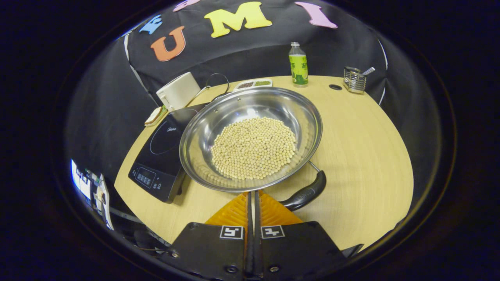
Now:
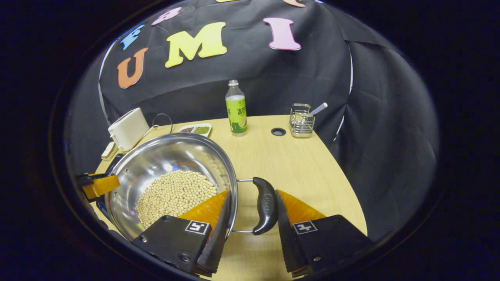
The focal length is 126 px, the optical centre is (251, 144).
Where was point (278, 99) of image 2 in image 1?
[327, 64]
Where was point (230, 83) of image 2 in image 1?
[292, 44]
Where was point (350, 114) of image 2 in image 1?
[389, 87]
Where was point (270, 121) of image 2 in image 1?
[325, 79]
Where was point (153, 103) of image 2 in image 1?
[202, 68]
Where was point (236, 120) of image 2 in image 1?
[300, 73]
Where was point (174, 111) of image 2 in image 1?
[226, 74]
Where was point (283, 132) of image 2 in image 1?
[339, 88]
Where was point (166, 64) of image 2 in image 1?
[212, 35]
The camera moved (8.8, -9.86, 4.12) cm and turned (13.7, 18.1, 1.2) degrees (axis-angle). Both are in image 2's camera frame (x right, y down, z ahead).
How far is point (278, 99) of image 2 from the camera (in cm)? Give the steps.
Match in image 1: (327, 64)
Lens distortion: too large to triangulate
Estimated depth ≈ 64.0 cm
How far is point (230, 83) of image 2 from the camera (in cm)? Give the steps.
Match in image 1: (292, 44)
Lens distortion: too large to triangulate
Estimated depth ≈ 34.1 cm
